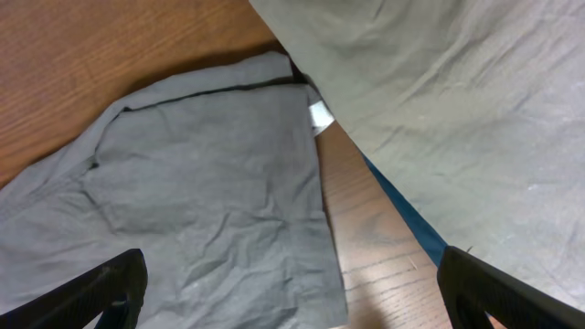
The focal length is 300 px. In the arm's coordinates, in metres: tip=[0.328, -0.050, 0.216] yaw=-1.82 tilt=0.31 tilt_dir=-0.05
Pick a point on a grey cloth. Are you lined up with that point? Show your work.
Grey cloth: pixel (184, 182)
Where the gripper would land: (304, 169)
Error right in the image ≈ -0.136 m
Error up in the image ≈ -0.017 m
Image right, in the arm's axes = (cos(yaw), sin(yaw)) = (cos(-1.82), sin(-1.82)) = (-0.247, -0.969)
Image up, in the arm's axes = (-sin(yaw), cos(yaw)) = (0.969, -0.247)
Move = error right × image right + error up × image up = -0.136 × (-0.247, -0.969) + (-0.017) × (0.969, -0.247) = (0.017, 0.136) m
Goal = tip + move = (0.328, -0.050) + (0.017, 0.136) = (0.345, 0.086) m
Distance to move = √(0.017² + 0.136²) = 0.137 m
Lined up (within 0.02 m)? 0.137 ≥ 0.02, so no
